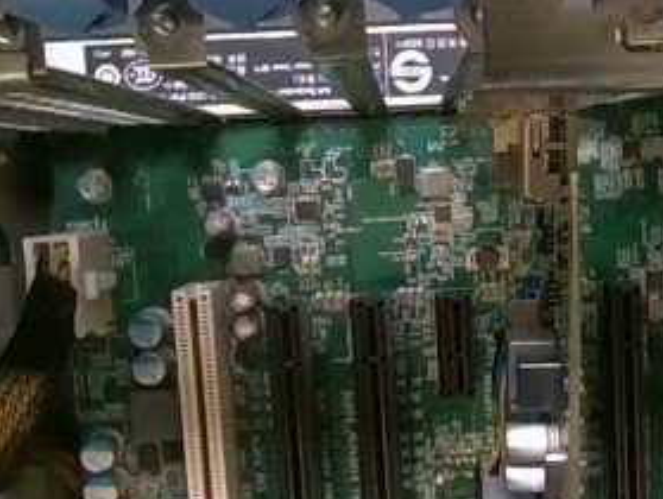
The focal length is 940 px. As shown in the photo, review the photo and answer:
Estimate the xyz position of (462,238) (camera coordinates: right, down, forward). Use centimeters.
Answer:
(3.2, -0.3, 22.8)

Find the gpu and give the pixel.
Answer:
(545, 405)

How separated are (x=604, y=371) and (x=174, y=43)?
0.147m

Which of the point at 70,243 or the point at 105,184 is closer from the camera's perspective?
the point at 70,243

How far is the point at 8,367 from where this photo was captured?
173 mm

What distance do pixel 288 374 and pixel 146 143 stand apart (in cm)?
6.5

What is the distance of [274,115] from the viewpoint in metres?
0.220

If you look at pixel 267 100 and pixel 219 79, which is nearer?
pixel 219 79

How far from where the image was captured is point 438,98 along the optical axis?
8.78 inches

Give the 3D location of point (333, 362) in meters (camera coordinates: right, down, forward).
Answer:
(0.001, 0.028, 0.233)

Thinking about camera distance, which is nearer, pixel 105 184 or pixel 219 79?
pixel 219 79

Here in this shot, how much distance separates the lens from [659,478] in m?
0.228

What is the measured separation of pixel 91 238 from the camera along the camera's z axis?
0.224 meters

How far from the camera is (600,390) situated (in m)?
0.227

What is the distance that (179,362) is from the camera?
22.4 centimetres

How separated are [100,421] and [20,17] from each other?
0.454ft

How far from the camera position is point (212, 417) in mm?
224

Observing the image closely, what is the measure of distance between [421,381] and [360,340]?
0.066ft
